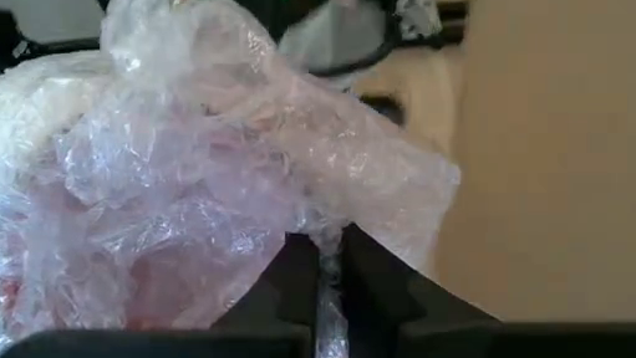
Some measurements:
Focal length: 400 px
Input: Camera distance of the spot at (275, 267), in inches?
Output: Depth: 3.1 inches.
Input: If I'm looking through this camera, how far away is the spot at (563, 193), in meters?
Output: It's roughly 0.463 meters from the lens.
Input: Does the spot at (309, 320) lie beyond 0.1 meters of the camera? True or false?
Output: false
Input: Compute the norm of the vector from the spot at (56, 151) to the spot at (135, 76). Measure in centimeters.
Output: My estimate is 3.1 centimeters.
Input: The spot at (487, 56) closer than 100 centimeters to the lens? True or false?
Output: true
